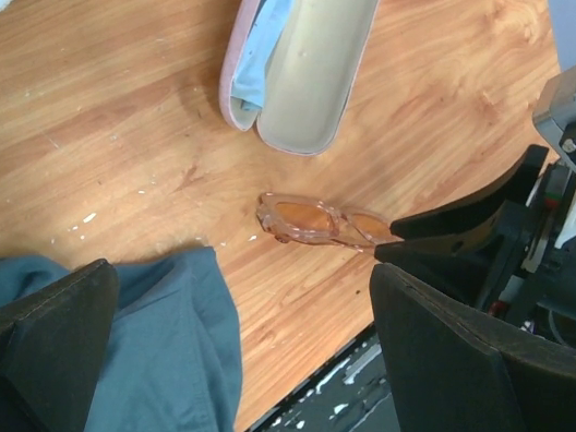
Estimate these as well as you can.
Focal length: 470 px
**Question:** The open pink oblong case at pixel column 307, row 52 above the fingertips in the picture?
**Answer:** Yes

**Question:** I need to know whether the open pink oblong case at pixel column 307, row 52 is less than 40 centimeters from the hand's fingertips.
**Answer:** Yes

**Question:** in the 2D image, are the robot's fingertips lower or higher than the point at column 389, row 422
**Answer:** Higher

